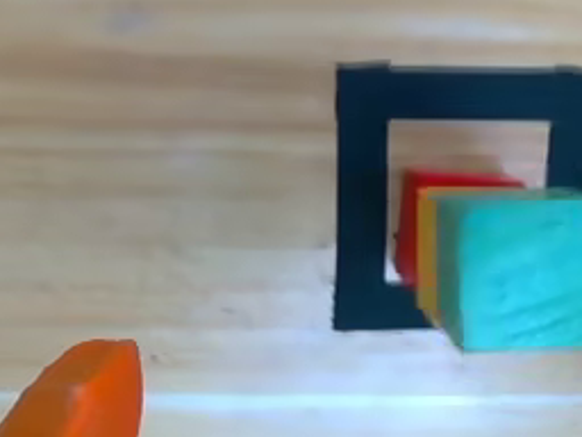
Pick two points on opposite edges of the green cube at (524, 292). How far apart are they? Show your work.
True size ≈ 4.2 cm
Edges: (524, 190), (524, 349)
Apparent size = 349 − 190 = 159 px
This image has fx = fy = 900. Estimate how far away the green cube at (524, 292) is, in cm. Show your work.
Distance from the camera = focal length × true size ÷ apparent size = 900 × 4.2 ÷ 159 = 23.8 cm
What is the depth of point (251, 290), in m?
0.35
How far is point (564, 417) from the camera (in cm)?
37.3
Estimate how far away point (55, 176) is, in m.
0.34
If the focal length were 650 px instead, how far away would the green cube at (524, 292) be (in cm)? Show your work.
Distance from the camera = focal length × true size ÷ apparent size = 650 × 4.2 ÷ 159 = 17.2 cm
